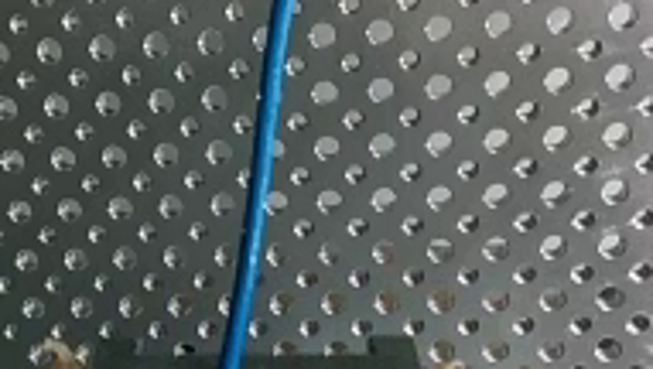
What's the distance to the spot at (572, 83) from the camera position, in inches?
14.5
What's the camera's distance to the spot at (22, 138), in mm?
382
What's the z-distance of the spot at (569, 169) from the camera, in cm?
37.4
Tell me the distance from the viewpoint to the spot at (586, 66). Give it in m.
0.366
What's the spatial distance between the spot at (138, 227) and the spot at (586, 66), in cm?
17.1
